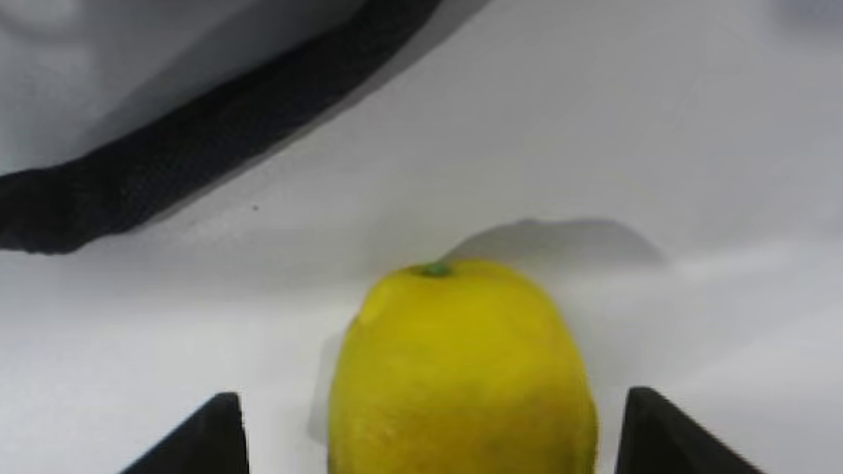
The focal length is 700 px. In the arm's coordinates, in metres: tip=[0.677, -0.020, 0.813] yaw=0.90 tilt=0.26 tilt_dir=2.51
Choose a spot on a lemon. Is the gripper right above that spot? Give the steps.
Lemon: pixel (461, 453)
Where the gripper would land: (428, 438)
Offset right in the image: about 0.006 m
Offset up in the image: about 0.001 m
Image right, in the arm's axes = (cos(yaw), sin(yaw)) = (cos(0.90), sin(0.90)) = (0.622, 0.783)
Image up, in the arm's axes = (-sin(yaw), cos(yaw)) = (-0.783, 0.622)
Move = offset right * image right + offset up * image up = 0.006 * (0.622, 0.783) + 0.001 * (-0.783, 0.622) = (0.003, 0.005) m
Goal = tip + move = (0.677, -0.020) + (0.003, 0.005) = (0.680, -0.015) m
Distance to move = sqrt(0.003^2 + 0.005^2) = 0.006 m
Lined up (within 0.02 m)? 0.006 < 0.02, so yes
